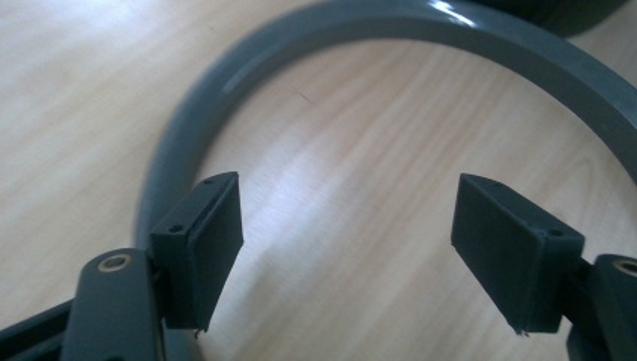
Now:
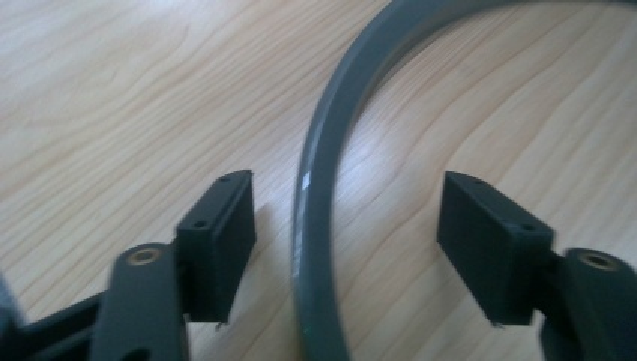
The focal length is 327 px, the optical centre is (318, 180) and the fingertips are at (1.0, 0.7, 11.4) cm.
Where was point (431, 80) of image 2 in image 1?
[274, 106]
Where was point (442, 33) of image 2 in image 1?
[285, 69]
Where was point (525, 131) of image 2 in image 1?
[347, 142]
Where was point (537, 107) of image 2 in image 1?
[357, 123]
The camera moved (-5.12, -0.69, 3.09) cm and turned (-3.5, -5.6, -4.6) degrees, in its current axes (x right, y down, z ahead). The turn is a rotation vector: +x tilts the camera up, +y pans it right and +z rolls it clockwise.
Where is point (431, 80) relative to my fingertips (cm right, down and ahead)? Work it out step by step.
Match in image 1: (274, 106)
Lens distortion: small
Without the rotation = (274, 106) rotated by (3.5, 5.6, 4.6) degrees = (313, 83)
Disparity in x = 313 - 431 = -118 px
Pixels from centre = 313 - 318 = -5 px
Depth = (focal length * move right - pixels from centre * move ahead) / disparity = (327 * (-5.12) - (-5) * 3.09) / (-118) = (-1674.24 - (-15.45)) / (-118) = -1658.79 / (-118) = 14.1 cm
Right of the camera = (x - centre x) * depth / focal length = (431 - 318) * 14.1 / 327 = 4.9 cm
Down from the camera = (y - centre y) * depth / focal length = (80 - 180) * 14.1 / 327 = -4.3 cm
Offset = (right, down, depth) - fingertips = (4.9, -4.3, 14.1) - (1.0, 0.7, 11.4) = (3.9, -5.0, 2.7) cm
Between the fingers? no
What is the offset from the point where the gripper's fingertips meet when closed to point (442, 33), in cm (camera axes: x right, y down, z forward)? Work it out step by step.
Match in image 1: (285, 69)
Lens distortion: small
Without the rotation = (285, 69) rotated by (3.5, 5.6, 4.6) degrees = (327, 46)
Disparity in x = 327 - 442 = -115 px
Pixels from centre = 327 - 318 = 9 px
Depth = (focal length * move right - pixels from centre * move ahead) / disparity = (327 * (-5.12) - 9 * 3.09) / (-115) = (-1674.24 - 27.81) / (-115) = -1702.05 / (-115) = 14.8 cm
Right of the camera = (x - centre x) * depth / focal length = (442 - 318) * 14.8 / 327 = 5.6 cm
Down from the camera = (y - centre y) * depth / focal length = (33 - 180) * 14.8 / 327 = -6.7 cm
Offset = (right, down, depth) - fingertips = (5.6, -6.7, 14.8) - (1.0, 0.7, 11.4) = (4.6, -7.4, 3.4) cm
Between the fingers? no
